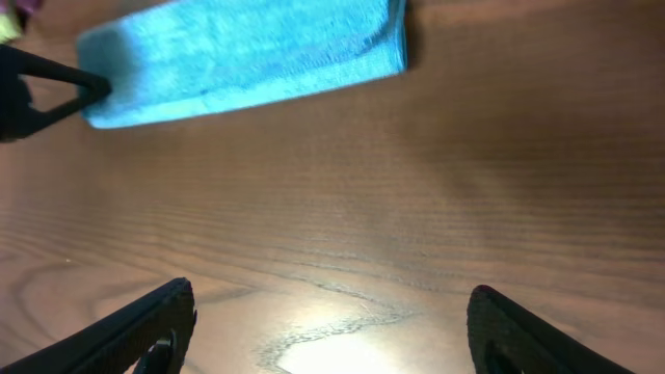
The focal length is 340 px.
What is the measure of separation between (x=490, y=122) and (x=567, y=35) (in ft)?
0.208

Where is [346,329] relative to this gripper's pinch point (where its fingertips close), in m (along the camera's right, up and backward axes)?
(0.011, -0.056, -0.118)

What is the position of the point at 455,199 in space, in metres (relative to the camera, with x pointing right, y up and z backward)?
(0.075, -0.009, -0.200)

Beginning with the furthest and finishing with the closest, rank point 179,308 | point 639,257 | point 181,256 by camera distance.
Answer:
1. point 181,256
2. point 639,257
3. point 179,308

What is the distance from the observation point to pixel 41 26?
399mm

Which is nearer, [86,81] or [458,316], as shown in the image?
[458,316]

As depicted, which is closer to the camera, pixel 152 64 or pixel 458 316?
pixel 458 316

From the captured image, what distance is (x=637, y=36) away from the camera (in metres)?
0.178

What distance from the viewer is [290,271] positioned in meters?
0.233

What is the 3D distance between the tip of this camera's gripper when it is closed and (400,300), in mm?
122

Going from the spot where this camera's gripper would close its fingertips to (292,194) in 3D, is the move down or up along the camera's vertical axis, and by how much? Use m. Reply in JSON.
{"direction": "up", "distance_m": 0.028}

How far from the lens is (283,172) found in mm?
246

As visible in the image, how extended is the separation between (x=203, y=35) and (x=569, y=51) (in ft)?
0.834

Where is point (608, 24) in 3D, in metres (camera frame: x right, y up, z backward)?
(0.154, 0.089, -0.184)

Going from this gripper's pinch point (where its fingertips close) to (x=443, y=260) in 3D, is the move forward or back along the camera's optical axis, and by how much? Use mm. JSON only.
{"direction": "forward", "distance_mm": 103}

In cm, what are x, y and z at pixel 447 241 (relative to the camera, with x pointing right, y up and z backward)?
(7.0, -3.3, -19.9)

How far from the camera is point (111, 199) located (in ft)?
1.014

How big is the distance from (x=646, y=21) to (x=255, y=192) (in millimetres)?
254

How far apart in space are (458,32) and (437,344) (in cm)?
19.1

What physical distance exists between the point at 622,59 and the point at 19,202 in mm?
536

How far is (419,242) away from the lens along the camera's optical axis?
20.4 centimetres

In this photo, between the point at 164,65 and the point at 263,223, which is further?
the point at 164,65

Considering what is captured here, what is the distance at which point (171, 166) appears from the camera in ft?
0.943

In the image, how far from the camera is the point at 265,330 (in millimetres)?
233

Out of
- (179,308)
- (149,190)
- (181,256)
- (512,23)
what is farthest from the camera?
(149,190)

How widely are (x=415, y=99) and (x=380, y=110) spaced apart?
2.3 centimetres

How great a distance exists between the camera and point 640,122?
17.2 cm
